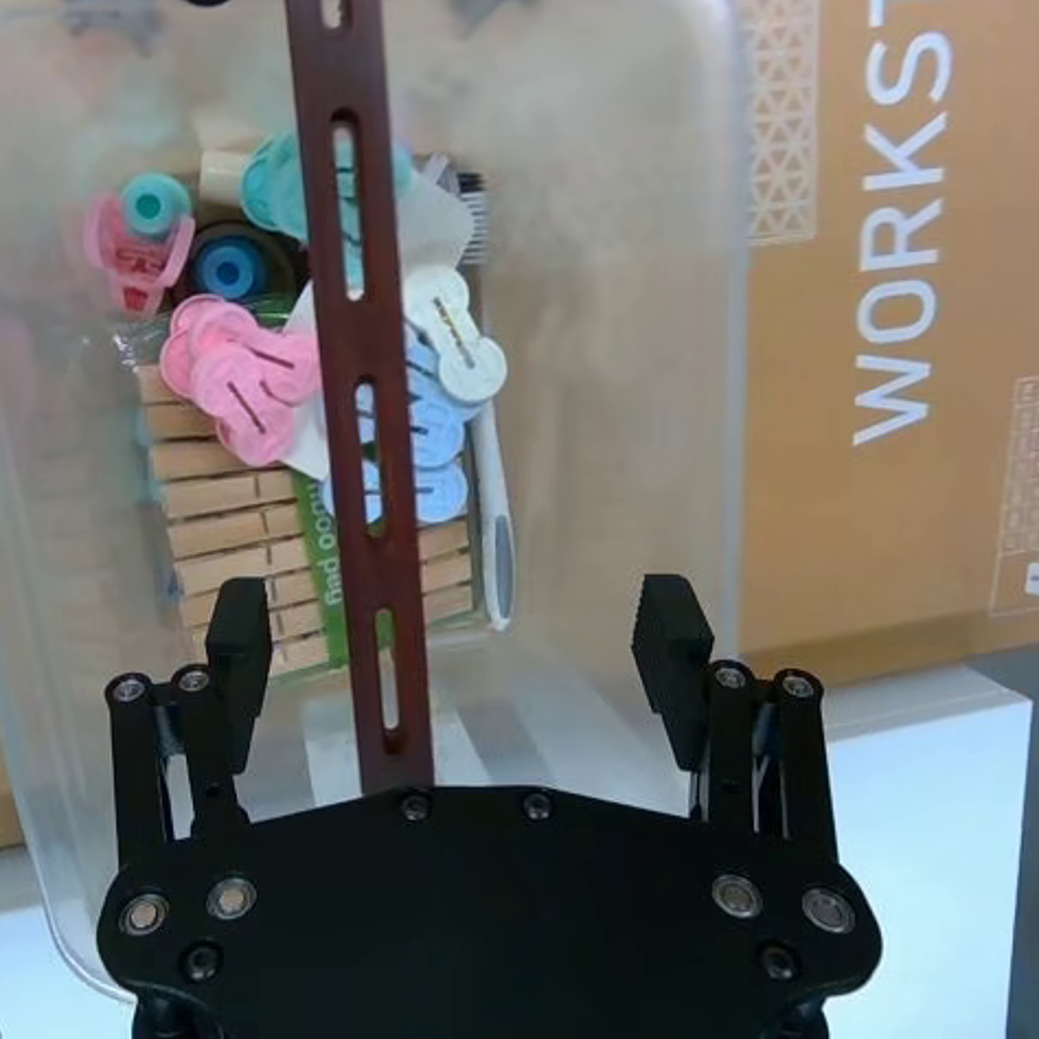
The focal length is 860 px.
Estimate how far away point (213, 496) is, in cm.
32.3
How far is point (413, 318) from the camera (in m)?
0.306
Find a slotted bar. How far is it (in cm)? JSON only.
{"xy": [338, 62], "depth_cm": 15.9}
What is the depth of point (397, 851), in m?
0.115
